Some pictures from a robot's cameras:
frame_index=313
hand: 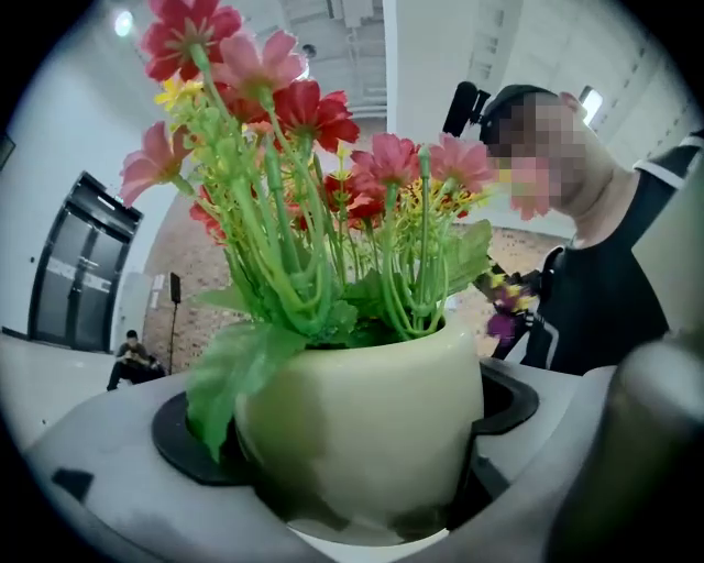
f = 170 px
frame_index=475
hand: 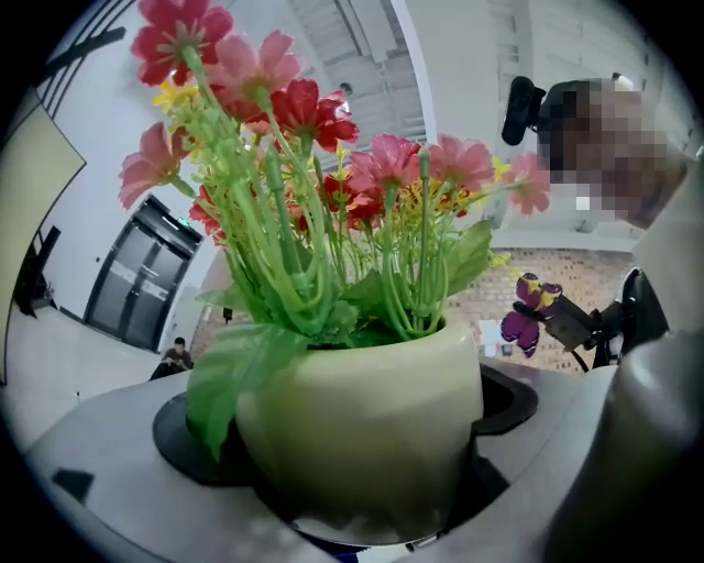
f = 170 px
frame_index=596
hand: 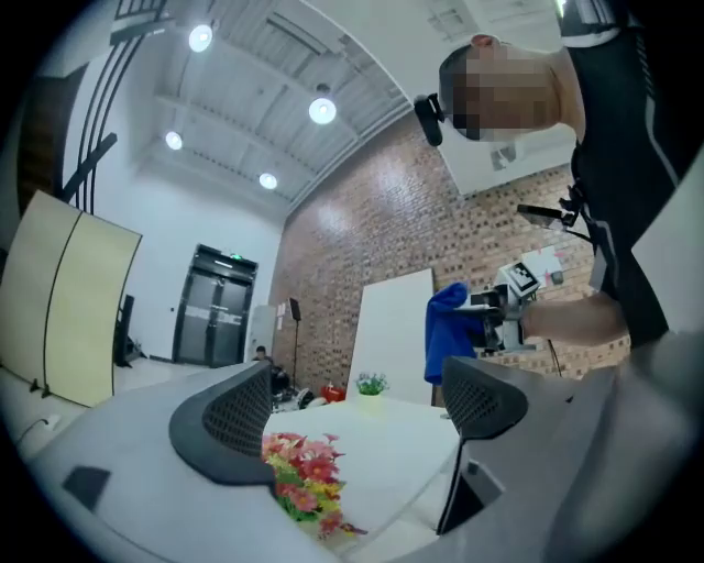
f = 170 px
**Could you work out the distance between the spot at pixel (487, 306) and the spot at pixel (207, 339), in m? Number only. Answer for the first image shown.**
3.29

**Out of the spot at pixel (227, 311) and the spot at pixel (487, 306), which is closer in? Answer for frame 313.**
spot at pixel (487, 306)

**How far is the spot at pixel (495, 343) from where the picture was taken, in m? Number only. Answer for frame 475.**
1.12

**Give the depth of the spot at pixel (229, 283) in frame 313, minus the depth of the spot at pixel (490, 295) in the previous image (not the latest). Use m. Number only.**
0.53

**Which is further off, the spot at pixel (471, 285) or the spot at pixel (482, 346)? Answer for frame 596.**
spot at pixel (471, 285)

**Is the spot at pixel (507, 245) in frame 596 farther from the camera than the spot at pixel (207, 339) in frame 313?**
no

